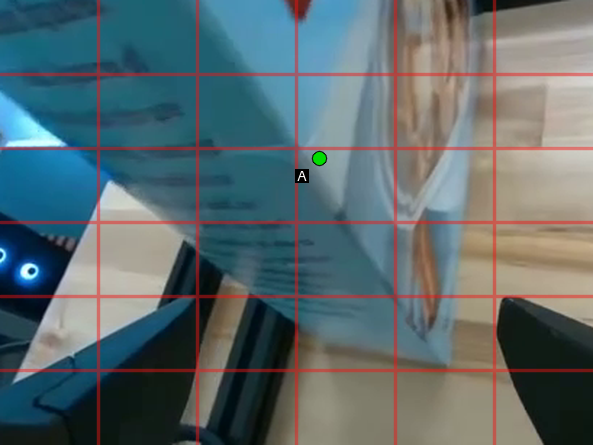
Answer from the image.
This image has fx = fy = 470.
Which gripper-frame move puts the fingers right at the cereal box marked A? Getting the fingertips onto the cereal box marked A requires moving 8 millimeters to the left, 39 millimeters up and 9 millimeters back.
